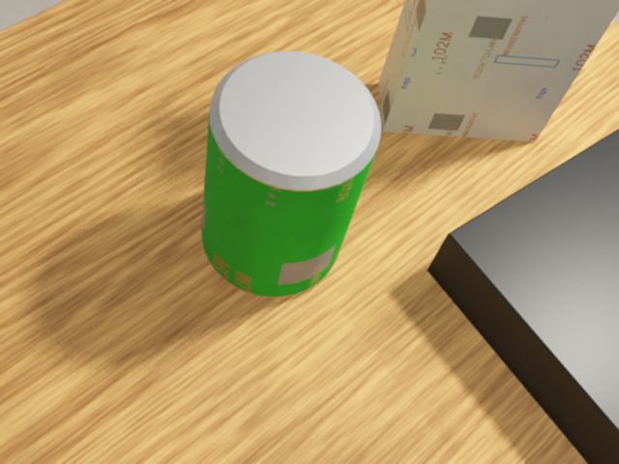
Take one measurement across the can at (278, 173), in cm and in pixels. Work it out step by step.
Actual size ≈ 7.2 cm
Edge pixels: (205, 169), (365, 179)
Size in pixels = √((365 - 205)² + (179 - 169)²) = 160 px
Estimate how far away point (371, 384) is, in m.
0.42
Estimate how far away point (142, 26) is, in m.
0.51
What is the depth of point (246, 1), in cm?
53.3
